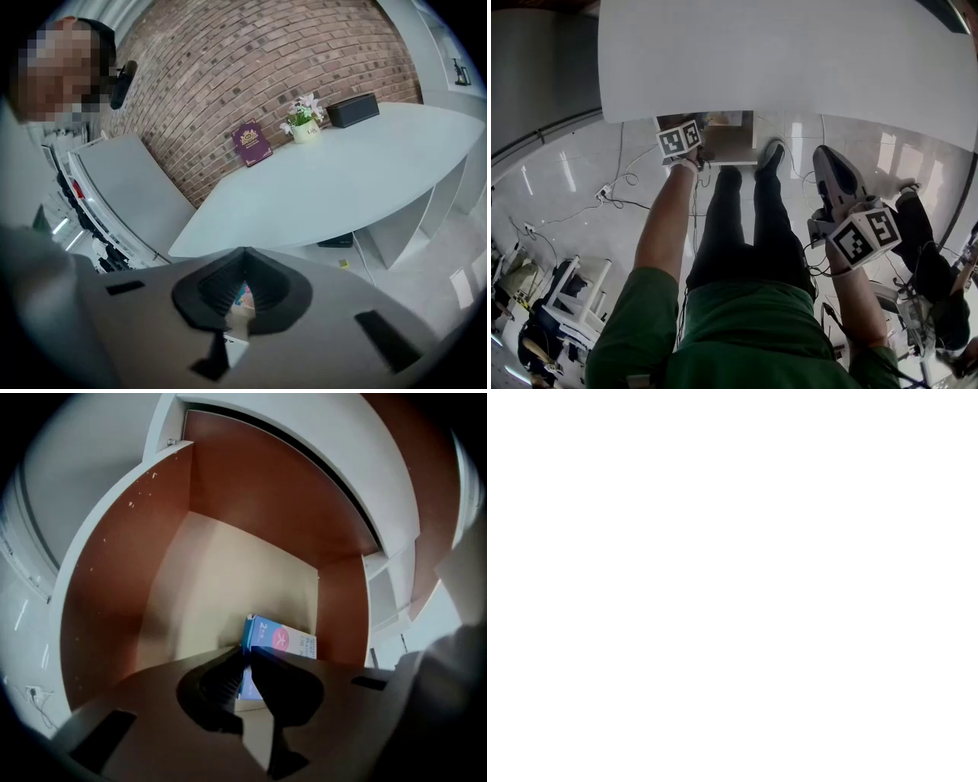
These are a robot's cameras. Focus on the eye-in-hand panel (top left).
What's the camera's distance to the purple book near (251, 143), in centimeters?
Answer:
57.4
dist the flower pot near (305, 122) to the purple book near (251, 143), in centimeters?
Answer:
27.8
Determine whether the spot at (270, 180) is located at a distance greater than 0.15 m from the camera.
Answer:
Yes.
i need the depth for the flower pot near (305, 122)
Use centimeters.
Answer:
41.1
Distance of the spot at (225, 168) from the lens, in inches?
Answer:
30.9
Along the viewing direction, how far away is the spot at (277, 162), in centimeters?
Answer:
45.4
